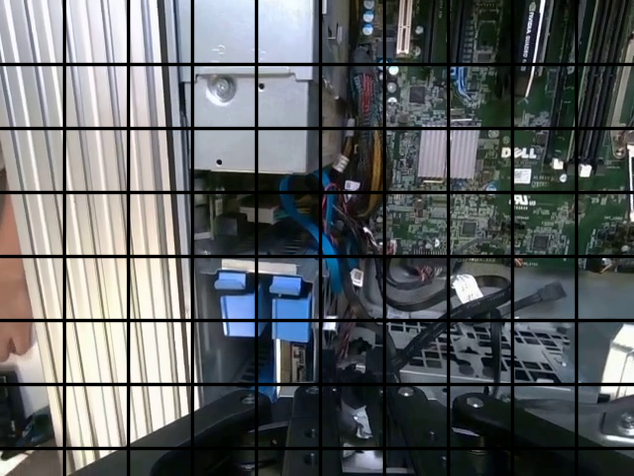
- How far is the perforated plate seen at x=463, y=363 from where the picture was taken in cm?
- 29.6 centimetres.
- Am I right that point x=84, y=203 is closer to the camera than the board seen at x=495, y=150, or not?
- No.
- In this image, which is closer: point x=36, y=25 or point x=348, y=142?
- Point x=348, y=142.
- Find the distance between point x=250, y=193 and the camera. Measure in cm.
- 26.6 centimetres.
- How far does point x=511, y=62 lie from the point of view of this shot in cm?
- 24.3 centimetres.
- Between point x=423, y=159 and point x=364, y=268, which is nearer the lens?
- Point x=423, y=159.
